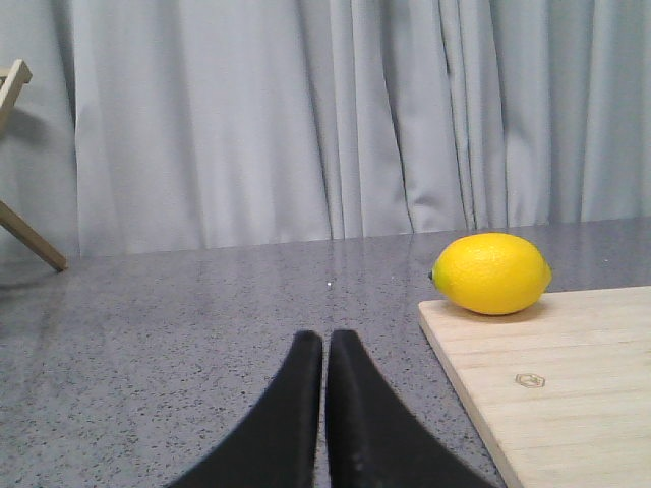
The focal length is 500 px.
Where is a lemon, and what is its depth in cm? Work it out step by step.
Location: (493, 273)
Edges: (432, 273), (551, 273)
Apparent size = 551 - 432 = 119 px
True size: about 9.1 cm
Distance = focal length * true size / apparent size = 500 * 9.1 / 119 = 38.2 cm
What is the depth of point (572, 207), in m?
0.776
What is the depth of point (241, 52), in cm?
69.9
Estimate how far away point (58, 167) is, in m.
0.712
